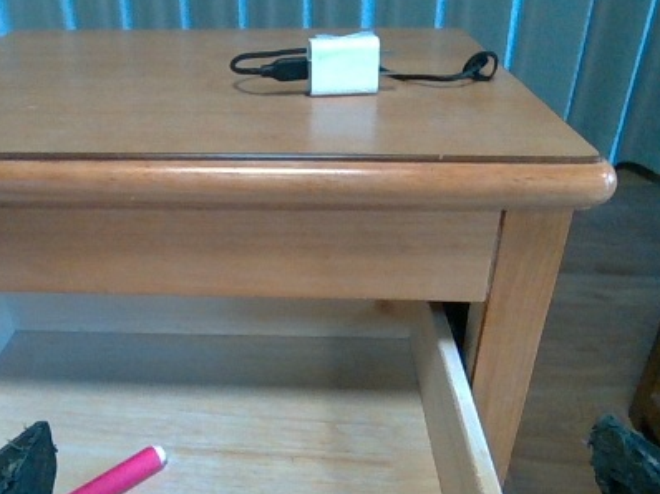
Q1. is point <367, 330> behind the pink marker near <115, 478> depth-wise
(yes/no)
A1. Yes

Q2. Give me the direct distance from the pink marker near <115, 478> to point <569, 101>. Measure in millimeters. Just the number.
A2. 1480

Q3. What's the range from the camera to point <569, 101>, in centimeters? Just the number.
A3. 161.4

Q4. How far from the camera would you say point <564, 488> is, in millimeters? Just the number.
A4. 786

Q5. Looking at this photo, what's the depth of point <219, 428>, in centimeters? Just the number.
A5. 44.9

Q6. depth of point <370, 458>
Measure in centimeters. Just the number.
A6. 43.3

